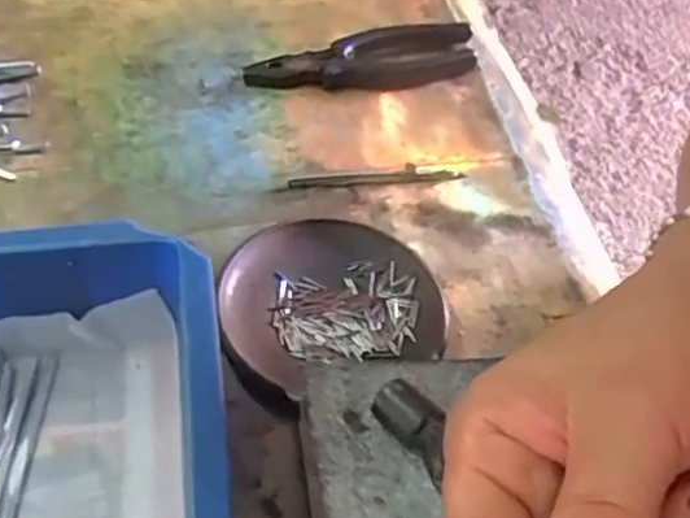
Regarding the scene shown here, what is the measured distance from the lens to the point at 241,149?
0.451 meters

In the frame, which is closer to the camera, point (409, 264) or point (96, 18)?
point (409, 264)

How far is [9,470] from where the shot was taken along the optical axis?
0.295m

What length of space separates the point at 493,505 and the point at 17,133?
38.6 cm

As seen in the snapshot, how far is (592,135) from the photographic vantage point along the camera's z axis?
1356 mm

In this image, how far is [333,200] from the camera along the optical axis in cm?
43.5

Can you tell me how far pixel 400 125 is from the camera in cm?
48.2

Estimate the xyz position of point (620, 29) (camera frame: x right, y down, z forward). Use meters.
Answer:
(0.563, -0.473, 1.587)

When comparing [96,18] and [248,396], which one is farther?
[96,18]

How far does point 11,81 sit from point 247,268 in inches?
9.63

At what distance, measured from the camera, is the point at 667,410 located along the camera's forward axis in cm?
18.3

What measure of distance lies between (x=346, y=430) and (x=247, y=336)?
0.310 ft

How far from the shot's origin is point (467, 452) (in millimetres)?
200

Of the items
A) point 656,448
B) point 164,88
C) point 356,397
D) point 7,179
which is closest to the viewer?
point 656,448

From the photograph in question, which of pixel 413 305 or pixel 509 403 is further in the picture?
pixel 413 305

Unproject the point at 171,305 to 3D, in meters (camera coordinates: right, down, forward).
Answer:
(-0.079, 0.021, 0.326)

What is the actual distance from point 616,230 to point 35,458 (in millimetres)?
1085

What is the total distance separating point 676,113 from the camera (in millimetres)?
1424

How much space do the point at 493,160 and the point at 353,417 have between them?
23.8 centimetres

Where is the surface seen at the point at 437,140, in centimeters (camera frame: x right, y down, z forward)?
(5.8, -7.5, 47.5)

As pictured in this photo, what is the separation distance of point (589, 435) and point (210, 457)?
170 millimetres

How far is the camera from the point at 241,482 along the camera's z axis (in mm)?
317

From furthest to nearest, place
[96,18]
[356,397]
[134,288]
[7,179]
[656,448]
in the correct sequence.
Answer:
[96,18], [7,179], [134,288], [356,397], [656,448]
